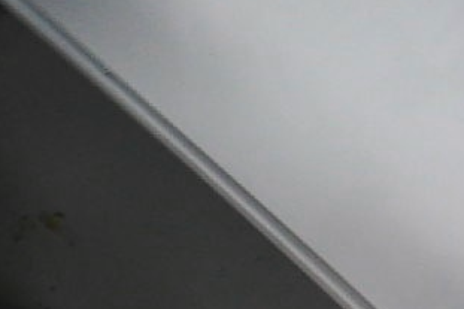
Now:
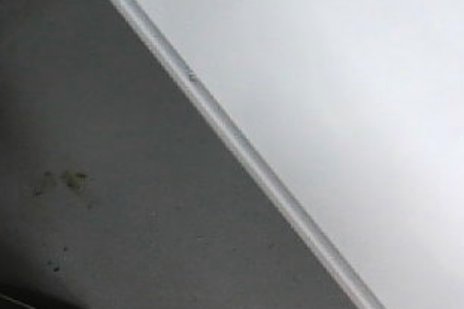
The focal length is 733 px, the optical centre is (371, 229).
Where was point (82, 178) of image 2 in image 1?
[60, 217]
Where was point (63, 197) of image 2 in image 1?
[45, 237]
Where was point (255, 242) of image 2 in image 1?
[245, 257]
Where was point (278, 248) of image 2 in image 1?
[268, 260]
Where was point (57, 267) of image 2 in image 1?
[47, 308]
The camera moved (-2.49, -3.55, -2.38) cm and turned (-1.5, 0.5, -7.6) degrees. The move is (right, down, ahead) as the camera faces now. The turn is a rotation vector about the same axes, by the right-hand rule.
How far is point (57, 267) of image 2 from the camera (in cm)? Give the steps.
Match in image 1: (47, 308)
Lens distortion: small
Without the rotation = (47, 308) rotated by (1.5, -0.5, 7.6) degrees = (34, 245)
Shift in x = 34 - 57 = -23 px
Pixels from centre = 34 - 371 = -337 px
Depth = (focal length * move right - pixels from centre * move ahead) / shift = (733 * (-2.49) - (-337) * (-2.38)) / (-23) = (-1825.17 - 802.06) / (-23) = -2627.23 / (-23) = 114.2 cm
